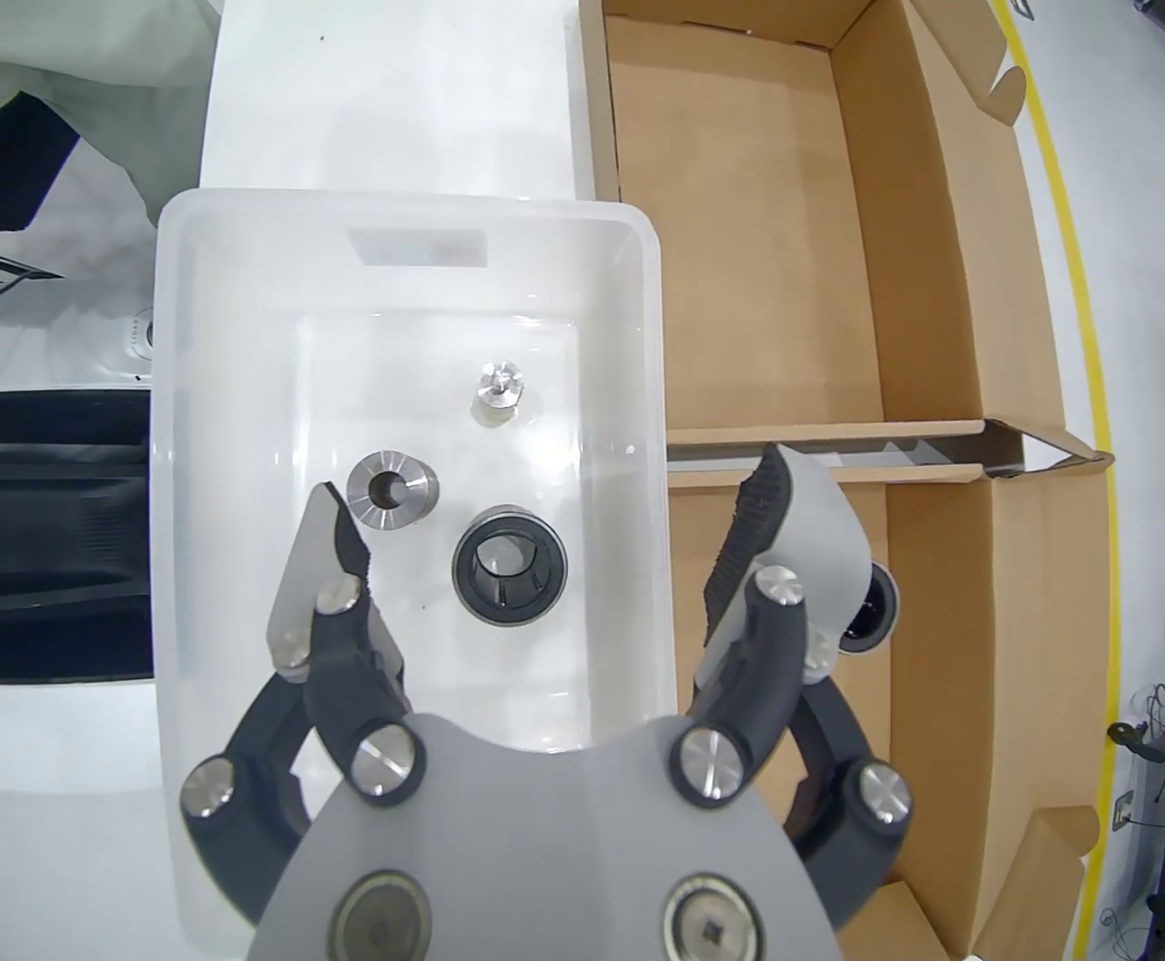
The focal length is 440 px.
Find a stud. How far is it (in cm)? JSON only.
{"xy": [498, 381], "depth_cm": 22.0}
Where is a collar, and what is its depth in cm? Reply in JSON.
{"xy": [392, 487], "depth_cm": 21.6}
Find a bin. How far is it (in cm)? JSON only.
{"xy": [411, 204], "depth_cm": 17.5}
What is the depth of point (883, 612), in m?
0.22
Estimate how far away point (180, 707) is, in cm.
15.0
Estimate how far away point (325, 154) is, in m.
0.26
